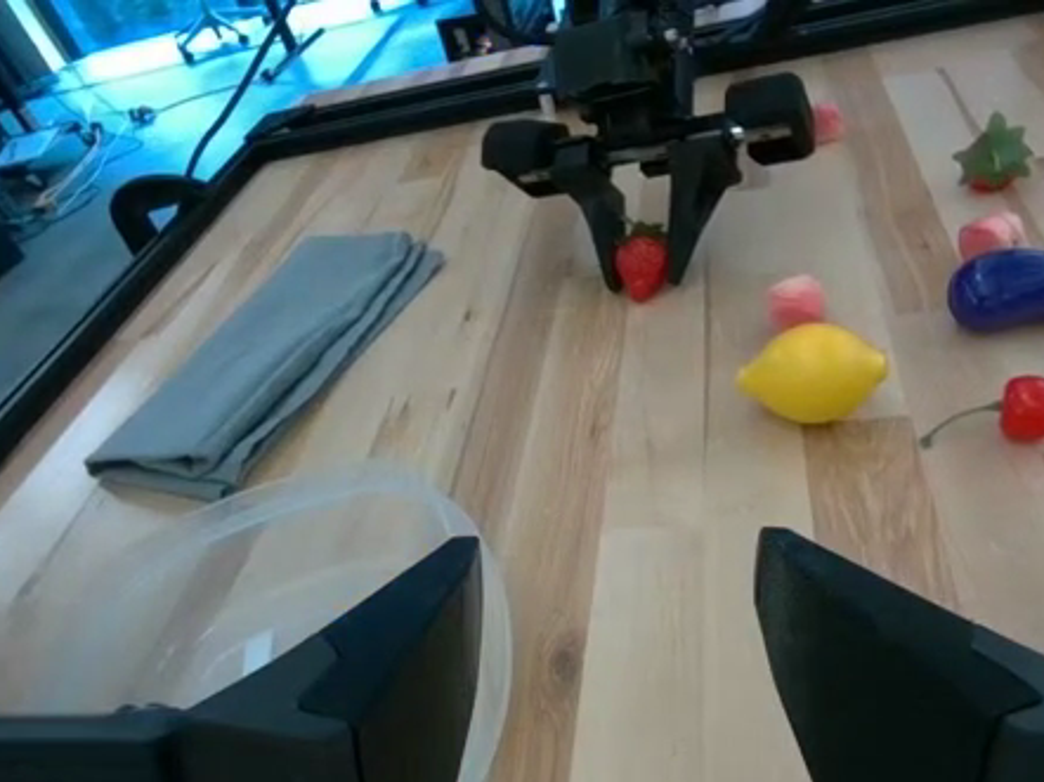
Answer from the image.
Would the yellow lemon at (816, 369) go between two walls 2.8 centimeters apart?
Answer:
No
